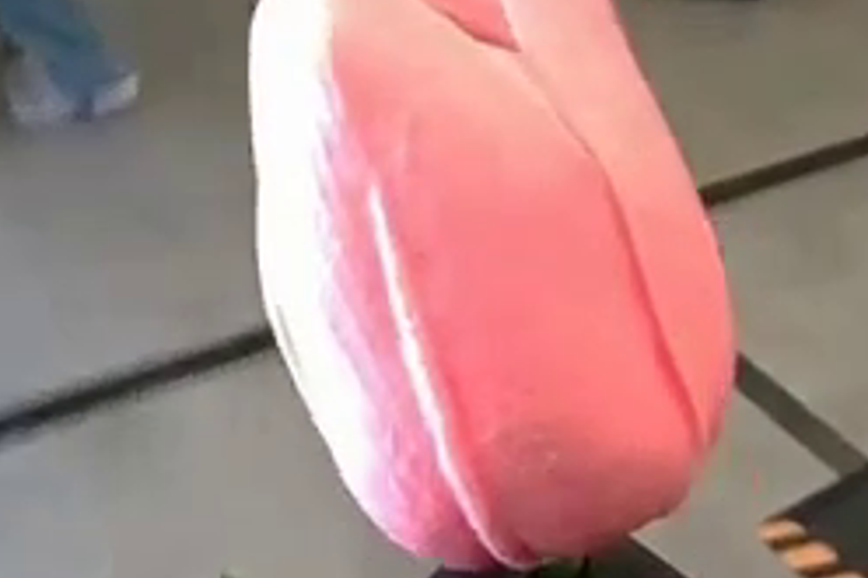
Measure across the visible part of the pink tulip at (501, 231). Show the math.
Real span ≈ 3.6 cm
Endpoints: (276, 330), (677, 154)
Span in the image = sqrt((677 - 276)^2 + (330 - 154)^2) = 438 px
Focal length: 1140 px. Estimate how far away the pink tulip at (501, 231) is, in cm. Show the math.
Distance from the camera = focal length * real span / span in the image = 1140 * 3.6 / 438 = 9.4 cm
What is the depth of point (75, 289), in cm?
203.5
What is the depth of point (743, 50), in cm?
292.2
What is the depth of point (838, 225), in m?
2.33
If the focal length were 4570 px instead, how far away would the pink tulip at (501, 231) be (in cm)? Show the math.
Distance from the camera = focal length * real span / span in the image = 4570 * 3.6 / 438 = 37.6 cm
